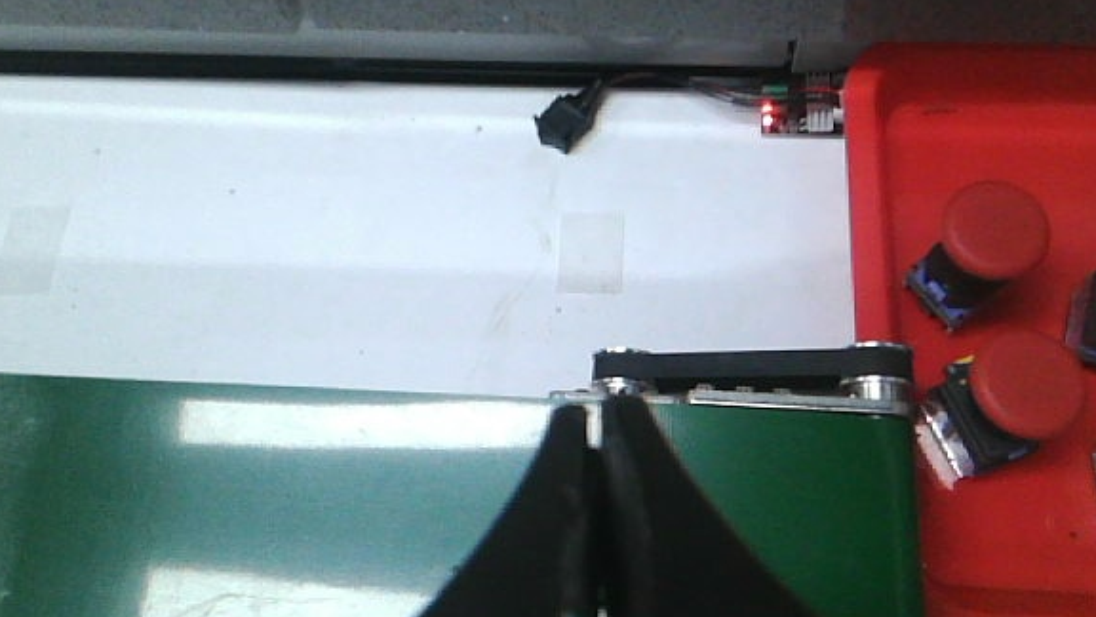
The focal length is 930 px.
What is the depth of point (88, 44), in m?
0.494
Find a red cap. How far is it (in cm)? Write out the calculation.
Position in the image: (1026, 381)
Edge pixels: (1004, 429), (1049, 339)
Span in pixels = sqrt((1049 - 1004)^2 + (429 - 339)^2) = 101 px
Actual span: about 3.5 cm
Distance = focal length * actual span / span in pixels = 930 * 3.5 / 101 = 32.2 cm
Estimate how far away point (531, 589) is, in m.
0.073
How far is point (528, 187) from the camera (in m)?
0.454
